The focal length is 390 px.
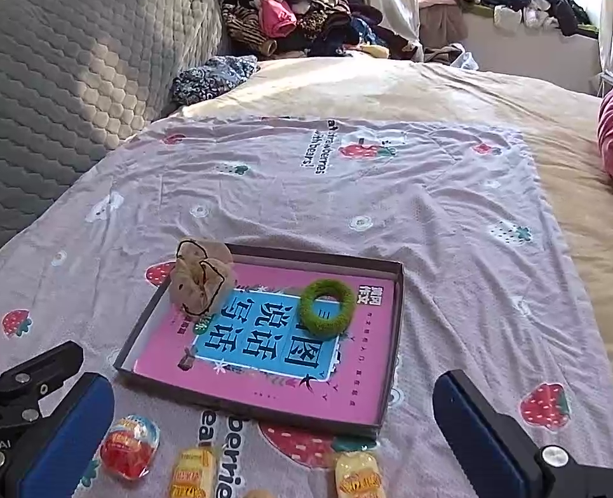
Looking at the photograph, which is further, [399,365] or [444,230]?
[444,230]

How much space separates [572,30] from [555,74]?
0.370m

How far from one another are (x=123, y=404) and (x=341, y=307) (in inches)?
11.37

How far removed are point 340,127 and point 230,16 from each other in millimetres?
1154

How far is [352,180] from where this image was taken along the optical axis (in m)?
0.694

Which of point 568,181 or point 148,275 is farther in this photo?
point 568,181

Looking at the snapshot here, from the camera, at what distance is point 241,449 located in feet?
1.139

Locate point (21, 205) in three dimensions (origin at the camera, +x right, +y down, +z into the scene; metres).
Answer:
(-0.641, -0.106, 0.710)

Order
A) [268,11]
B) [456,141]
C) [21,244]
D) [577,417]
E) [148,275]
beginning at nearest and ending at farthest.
[577,417] → [148,275] → [21,244] → [456,141] → [268,11]

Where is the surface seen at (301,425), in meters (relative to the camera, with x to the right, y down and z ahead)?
(-0.003, 0.174, 0.357)

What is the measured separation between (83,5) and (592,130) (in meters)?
1.555

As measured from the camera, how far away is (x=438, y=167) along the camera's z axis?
28.25 inches

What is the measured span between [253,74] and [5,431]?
60.07 inches

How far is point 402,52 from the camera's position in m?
1.898

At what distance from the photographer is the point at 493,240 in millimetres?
549

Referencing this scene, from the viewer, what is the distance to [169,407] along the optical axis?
0.388m

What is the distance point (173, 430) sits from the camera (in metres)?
0.364

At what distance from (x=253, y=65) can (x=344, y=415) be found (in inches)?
55.19

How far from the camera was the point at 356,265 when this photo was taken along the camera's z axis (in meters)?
0.512

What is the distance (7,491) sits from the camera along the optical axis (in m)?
0.051

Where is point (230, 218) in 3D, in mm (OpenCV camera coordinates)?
(-122, -50, 622)

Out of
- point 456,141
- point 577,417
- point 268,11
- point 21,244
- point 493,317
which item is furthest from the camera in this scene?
point 268,11

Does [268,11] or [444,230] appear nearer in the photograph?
[444,230]
